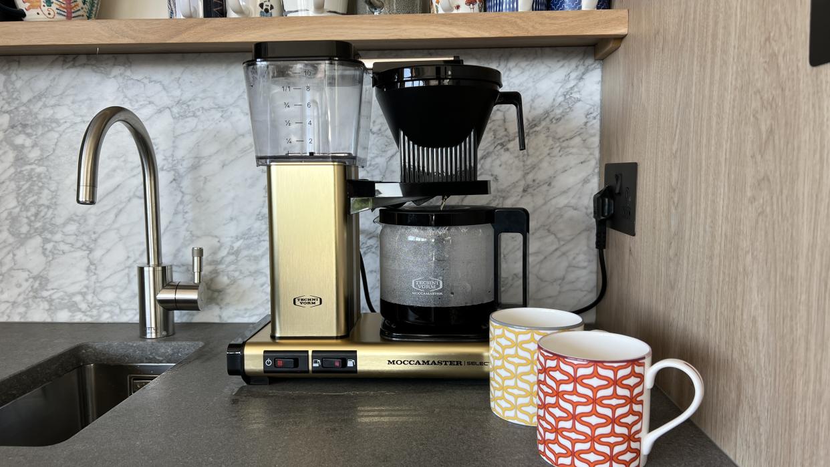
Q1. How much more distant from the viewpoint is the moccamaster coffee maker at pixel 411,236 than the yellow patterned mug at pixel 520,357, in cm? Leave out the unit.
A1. 12.3

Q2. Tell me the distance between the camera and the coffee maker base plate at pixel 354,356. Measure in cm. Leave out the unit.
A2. 88.9

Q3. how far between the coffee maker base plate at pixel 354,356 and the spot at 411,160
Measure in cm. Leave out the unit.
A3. 22.3

